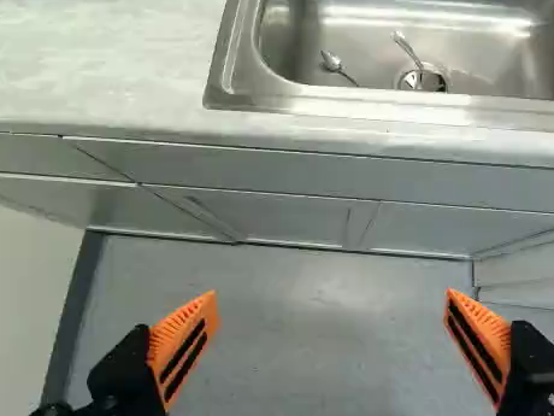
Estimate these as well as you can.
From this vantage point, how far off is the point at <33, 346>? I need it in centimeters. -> approx. 105.8cm
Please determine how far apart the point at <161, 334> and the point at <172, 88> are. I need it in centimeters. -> approx. 33.2cm
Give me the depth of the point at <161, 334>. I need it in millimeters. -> approx. 140mm
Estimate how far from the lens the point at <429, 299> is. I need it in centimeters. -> approx. 98.1cm
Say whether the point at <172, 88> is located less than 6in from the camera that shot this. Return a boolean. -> false
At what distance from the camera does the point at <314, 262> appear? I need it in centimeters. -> approx. 110.1cm
